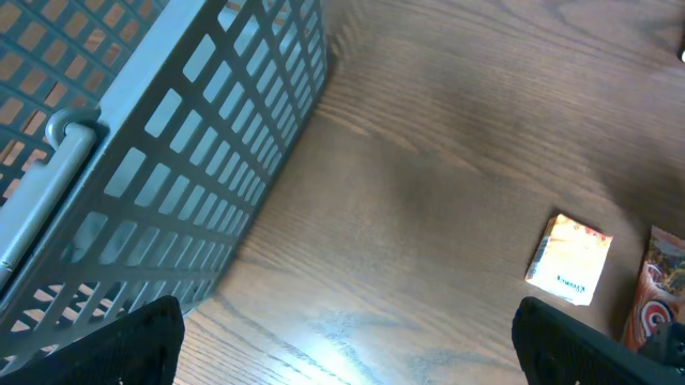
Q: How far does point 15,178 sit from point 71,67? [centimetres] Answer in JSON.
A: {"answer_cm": 13.5}
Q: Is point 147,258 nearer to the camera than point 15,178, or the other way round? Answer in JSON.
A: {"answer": "point 147,258"}
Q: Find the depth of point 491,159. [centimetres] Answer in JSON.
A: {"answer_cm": 39.4}
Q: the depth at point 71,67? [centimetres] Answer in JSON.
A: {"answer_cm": 39.2}
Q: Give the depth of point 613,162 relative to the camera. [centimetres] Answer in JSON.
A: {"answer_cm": 37.9}
